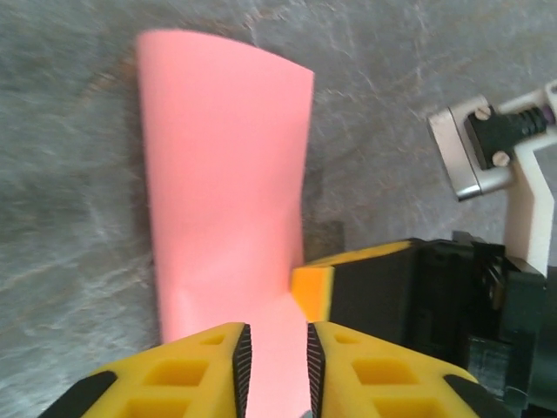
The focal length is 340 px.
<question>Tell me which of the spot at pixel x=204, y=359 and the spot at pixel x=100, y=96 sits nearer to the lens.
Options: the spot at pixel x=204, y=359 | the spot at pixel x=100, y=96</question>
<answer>the spot at pixel x=204, y=359</answer>
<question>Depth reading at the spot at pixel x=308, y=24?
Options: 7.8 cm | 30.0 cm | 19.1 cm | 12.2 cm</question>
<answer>19.1 cm</answer>
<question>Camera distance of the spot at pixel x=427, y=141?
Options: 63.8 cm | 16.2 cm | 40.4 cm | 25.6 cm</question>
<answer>25.6 cm</answer>
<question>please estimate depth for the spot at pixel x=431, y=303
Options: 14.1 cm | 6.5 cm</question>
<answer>14.1 cm</answer>
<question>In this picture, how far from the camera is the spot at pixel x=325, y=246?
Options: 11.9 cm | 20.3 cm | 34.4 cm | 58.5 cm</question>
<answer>20.3 cm</answer>
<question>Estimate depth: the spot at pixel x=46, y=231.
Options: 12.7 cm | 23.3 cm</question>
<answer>12.7 cm</answer>
